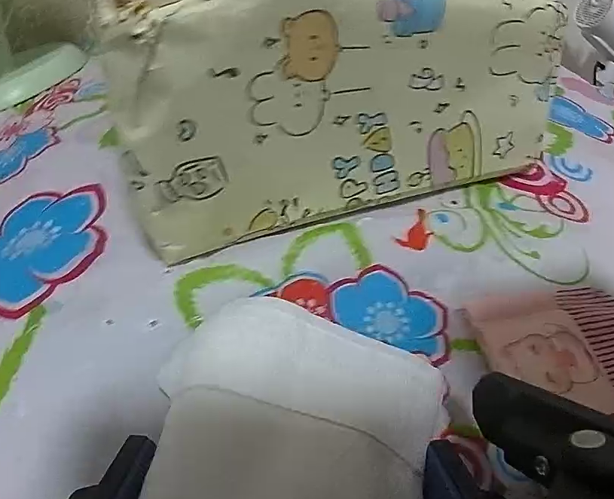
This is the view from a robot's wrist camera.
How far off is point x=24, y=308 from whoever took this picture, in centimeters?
Its depth is about 16 centimeters.

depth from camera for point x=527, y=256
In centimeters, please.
Estimated at 18 centimeters.

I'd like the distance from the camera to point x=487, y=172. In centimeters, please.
I'd estimate 21 centimeters.

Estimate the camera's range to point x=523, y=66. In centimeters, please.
It's roughly 18 centimeters from the lens.

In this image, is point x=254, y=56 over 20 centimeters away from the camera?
No

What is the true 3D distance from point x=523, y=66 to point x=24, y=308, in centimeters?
It comes to 24 centimeters.

